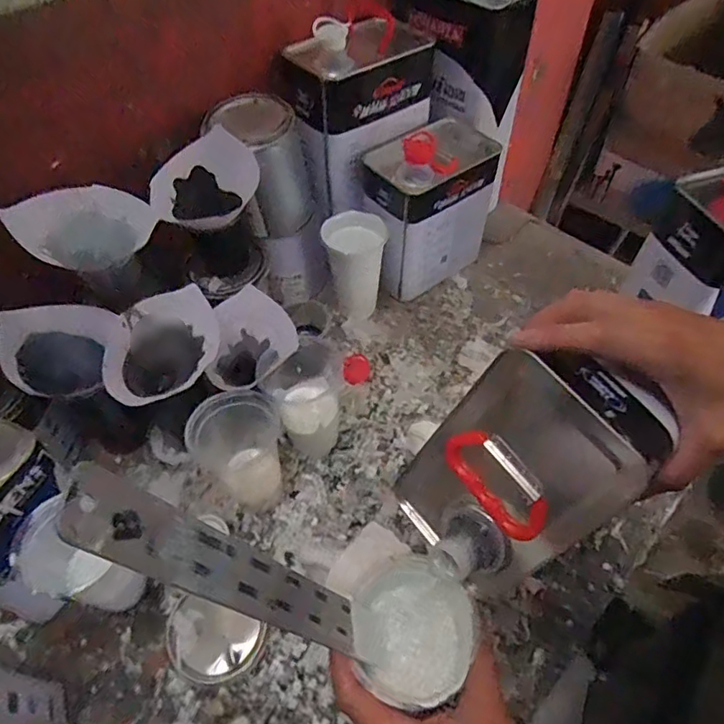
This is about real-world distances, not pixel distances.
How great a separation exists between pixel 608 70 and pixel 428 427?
2.449ft

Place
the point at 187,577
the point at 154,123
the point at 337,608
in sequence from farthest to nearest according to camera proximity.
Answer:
the point at 154,123 > the point at 337,608 > the point at 187,577

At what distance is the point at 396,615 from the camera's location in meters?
0.38

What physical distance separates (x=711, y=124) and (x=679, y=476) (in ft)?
2.86

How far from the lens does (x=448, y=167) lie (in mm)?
691

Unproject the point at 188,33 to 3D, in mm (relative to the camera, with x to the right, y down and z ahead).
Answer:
(-191, -362, 599)

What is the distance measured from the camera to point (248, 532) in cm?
58.5

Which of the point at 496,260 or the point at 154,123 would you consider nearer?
the point at 154,123

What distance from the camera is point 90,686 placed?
1.648 feet

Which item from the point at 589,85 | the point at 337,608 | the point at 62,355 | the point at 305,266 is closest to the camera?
the point at 337,608

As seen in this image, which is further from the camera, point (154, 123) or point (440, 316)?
point (440, 316)

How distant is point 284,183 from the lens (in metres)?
0.64

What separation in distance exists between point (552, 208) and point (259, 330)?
0.81 meters

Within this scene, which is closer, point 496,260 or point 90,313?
point 90,313

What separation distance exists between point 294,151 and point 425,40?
0.809ft

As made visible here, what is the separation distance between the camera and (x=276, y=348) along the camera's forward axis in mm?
644

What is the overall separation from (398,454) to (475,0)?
0.57 m

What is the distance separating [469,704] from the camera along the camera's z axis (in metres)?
0.32

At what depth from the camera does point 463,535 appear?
0.36m

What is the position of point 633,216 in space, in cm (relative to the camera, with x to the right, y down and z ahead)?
(55.2, -29.6, 110.7)

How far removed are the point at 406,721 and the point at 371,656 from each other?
0.06 metres

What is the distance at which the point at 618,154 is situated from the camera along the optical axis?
3.454ft

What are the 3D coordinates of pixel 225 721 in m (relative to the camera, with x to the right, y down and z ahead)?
(-0.120, 0.316, 0.478)
